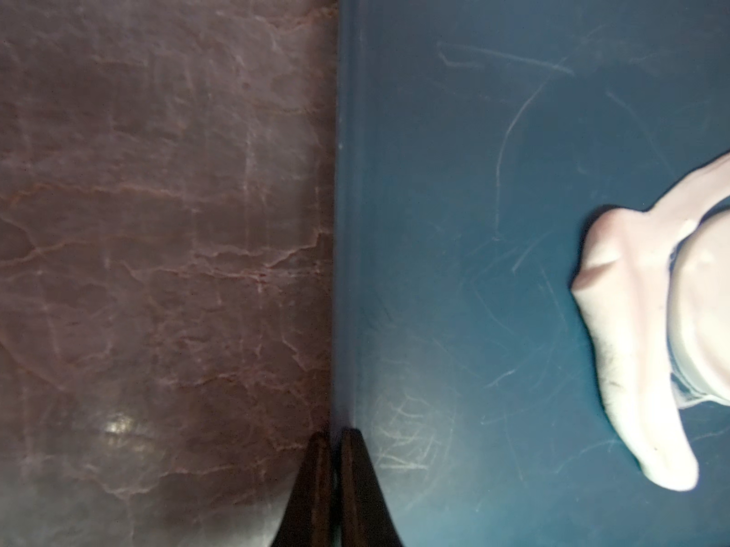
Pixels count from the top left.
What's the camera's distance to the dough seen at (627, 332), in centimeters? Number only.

11.7

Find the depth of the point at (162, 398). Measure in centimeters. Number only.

8.5

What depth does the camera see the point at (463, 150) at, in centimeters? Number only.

10.1

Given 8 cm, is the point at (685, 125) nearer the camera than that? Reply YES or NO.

NO

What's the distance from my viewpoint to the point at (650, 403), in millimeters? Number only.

123

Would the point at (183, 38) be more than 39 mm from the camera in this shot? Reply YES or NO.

YES

